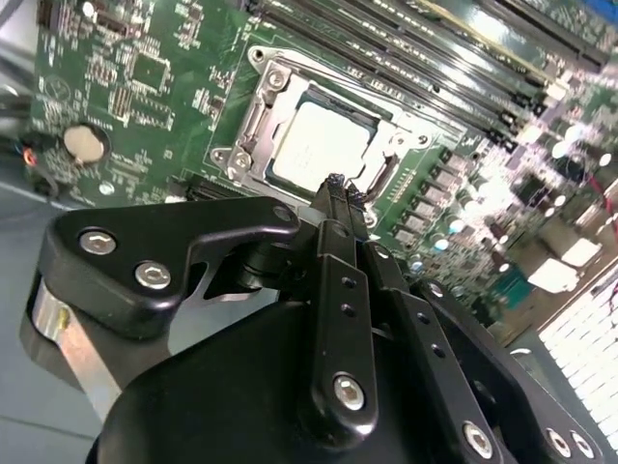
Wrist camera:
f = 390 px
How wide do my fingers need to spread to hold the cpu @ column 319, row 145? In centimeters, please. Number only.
4.3
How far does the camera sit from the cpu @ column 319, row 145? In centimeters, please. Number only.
19.6
